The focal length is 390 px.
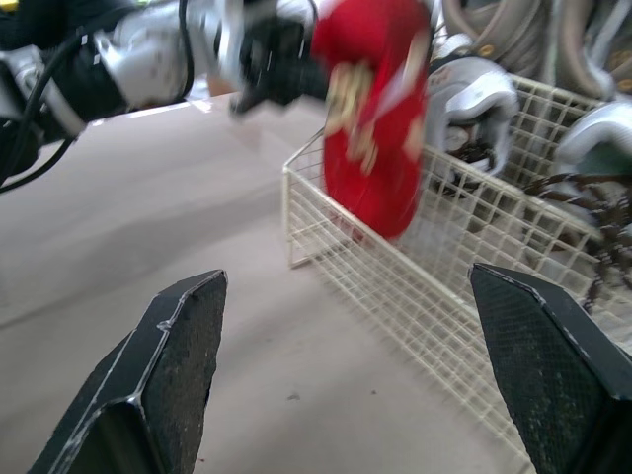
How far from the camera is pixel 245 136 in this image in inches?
21.75

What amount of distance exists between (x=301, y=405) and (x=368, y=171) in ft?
0.526

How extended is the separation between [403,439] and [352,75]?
221 millimetres

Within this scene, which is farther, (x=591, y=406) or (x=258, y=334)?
(x=258, y=334)

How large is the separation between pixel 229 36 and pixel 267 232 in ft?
0.602

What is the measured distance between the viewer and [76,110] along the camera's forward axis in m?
0.292

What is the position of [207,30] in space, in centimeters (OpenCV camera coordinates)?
(-8.1, -15.7, 28.8)

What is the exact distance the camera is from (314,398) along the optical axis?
0.264 m

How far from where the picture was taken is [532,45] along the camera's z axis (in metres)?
0.253

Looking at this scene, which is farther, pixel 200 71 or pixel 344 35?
pixel 200 71

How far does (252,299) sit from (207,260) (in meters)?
0.066

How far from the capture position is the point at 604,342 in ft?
0.208

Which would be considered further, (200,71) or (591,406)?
(200,71)

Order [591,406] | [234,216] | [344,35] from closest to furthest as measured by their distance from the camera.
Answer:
[591,406]
[344,35]
[234,216]

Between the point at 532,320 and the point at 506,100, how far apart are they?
197 millimetres

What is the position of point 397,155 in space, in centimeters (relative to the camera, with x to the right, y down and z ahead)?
(4.5, -4.6, 21.4)

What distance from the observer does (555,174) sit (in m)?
0.207

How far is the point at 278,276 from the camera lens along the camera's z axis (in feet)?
1.147

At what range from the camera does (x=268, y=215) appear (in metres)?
0.414

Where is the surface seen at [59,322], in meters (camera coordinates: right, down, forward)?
(-0.204, 0.066, 0.305)

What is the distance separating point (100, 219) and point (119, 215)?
0.020 meters

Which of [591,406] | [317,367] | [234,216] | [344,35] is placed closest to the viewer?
[591,406]

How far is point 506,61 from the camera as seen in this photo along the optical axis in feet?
0.857
